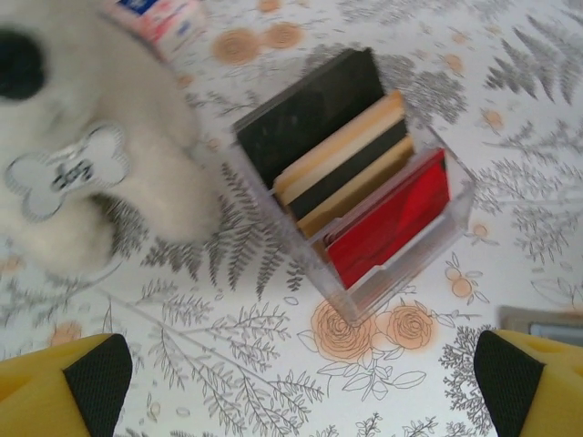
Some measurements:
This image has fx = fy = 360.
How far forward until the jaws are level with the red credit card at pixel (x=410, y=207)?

Roughly 11.6 cm

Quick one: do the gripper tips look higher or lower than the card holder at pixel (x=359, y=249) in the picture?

Lower

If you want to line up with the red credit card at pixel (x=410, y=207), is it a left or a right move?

Right

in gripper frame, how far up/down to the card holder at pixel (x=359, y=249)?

Down 2.8 cm

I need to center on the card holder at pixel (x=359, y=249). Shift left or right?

Right

